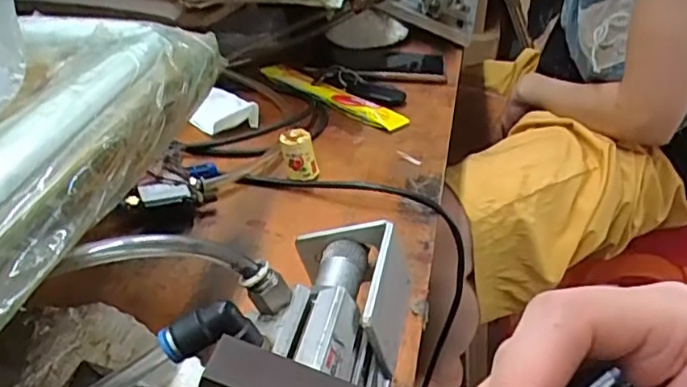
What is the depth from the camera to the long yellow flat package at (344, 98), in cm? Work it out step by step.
Opposite edges: (261, 68), (404, 127)
True size across the line of sight ≈ 16.7 cm
Apparent size = √((404 − 261)² + (127 − 68)²) = 155 px
Focal length ≈ 620 px
Distance from the camera = focal length × true size / apparent size = 620 × 16.7 / 155 = 66.8 cm
